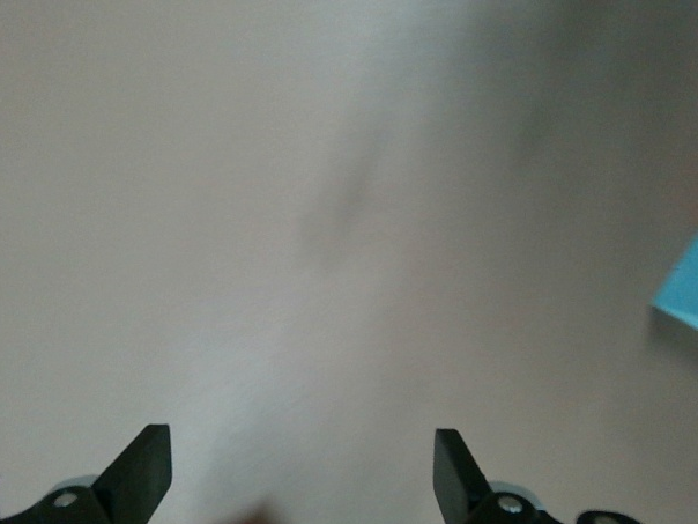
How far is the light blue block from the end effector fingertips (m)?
~0.262 meters
